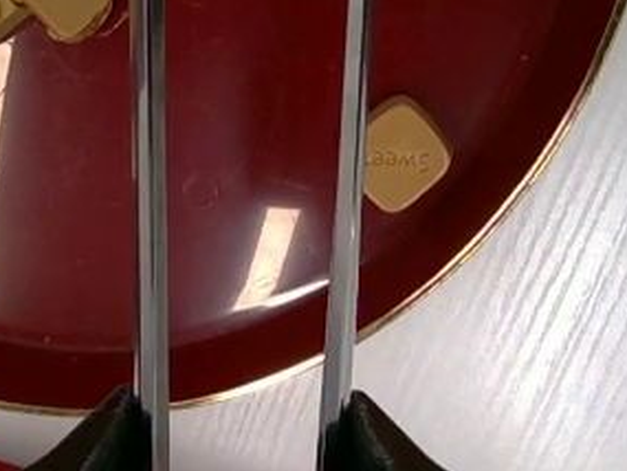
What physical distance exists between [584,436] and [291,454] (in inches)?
3.58

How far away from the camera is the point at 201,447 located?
0.277m

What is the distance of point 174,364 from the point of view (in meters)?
0.255

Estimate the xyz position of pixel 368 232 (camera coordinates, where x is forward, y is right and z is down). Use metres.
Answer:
(0.245, 0.015, -0.001)

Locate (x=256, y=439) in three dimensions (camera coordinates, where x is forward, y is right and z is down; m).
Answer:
(0.274, -0.019, 0.066)

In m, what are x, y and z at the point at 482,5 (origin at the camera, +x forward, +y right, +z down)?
(0.228, 0.043, -0.059)

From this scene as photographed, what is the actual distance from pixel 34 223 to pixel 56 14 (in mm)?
66

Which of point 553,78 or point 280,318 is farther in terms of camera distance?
point 280,318

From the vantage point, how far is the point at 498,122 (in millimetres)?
234

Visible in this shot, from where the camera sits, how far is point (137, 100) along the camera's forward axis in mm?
241

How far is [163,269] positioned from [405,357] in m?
0.078

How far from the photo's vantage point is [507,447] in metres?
0.269

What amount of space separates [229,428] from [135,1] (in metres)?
0.133

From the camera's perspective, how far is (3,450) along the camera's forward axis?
28.3 cm

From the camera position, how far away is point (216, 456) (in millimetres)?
277

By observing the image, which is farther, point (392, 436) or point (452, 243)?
point (452, 243)

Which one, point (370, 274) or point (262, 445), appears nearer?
point (370, 274)

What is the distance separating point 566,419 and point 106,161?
15.8 cm

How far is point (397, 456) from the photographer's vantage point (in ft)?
0.350

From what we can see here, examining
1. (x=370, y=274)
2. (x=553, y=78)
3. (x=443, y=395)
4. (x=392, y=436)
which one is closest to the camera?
(x=392, y=436)

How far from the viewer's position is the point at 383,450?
108 millimetres

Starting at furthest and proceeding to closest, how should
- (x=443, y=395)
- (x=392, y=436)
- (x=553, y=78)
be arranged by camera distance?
(x=443, y=395) > (x=553, y=78) > (x=392, y=436)

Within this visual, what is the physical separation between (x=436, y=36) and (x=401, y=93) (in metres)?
0.017
